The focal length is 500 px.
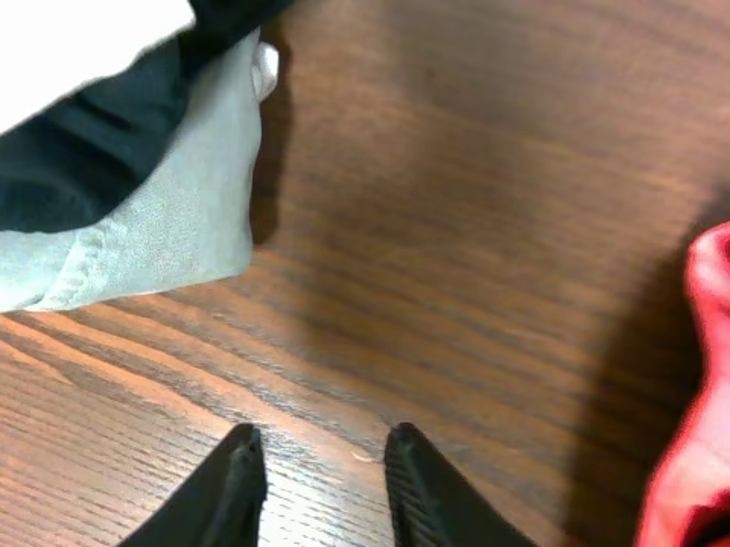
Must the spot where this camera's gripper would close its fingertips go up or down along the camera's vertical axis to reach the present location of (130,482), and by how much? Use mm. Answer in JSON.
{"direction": "down", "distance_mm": 42}

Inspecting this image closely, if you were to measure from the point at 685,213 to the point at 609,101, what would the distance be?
0.05m

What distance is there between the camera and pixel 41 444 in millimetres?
172

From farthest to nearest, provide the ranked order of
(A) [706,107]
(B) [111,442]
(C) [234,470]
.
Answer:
(A) [706,107] → (B) [111,442] → (C) [234,470]

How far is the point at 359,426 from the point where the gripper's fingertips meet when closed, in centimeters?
8.6

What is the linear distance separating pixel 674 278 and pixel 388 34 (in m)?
0.14

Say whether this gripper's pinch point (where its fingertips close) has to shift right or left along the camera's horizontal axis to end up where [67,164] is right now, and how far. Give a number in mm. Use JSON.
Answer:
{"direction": "left", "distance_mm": 59}

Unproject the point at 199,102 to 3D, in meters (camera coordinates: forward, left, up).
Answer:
(0.137, 0.047, 0.049)

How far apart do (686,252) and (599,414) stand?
0.220ft

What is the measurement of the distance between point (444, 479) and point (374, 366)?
4.35 inches

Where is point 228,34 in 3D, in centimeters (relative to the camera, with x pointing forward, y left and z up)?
(13.6, 3.8, 6.7)

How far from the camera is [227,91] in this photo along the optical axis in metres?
0.14

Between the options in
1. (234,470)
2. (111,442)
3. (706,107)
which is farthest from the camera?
(706,107)

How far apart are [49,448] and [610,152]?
23.6cm

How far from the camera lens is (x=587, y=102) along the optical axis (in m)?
0.19

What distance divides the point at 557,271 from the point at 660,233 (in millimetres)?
41

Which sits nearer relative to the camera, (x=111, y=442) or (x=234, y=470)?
(x=234, y=470)

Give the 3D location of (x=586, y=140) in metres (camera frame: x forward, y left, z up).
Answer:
(0.193, -0.083, 0.050)

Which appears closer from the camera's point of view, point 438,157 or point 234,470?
point 234,470

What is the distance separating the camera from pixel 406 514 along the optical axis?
84mm

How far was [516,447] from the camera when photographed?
0.586 ft

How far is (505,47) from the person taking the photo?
0.643 feet

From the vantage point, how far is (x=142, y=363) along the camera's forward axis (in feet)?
0.58

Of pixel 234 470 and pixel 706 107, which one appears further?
pixel 706 107

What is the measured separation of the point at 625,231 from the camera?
0.19m

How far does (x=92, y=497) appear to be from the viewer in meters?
0.17

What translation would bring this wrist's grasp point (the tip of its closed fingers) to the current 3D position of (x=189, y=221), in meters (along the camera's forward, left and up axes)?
(0.045, 0.043, 0.049)
